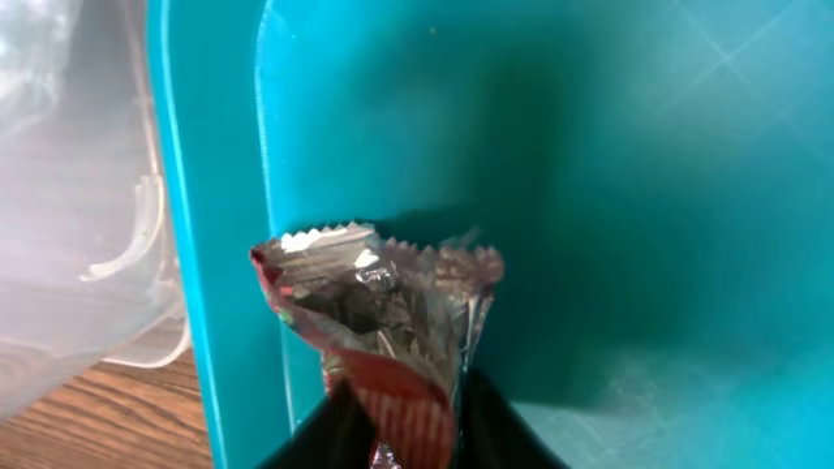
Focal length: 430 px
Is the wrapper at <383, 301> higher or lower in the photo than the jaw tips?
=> higher
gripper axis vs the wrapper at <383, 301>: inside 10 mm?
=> no
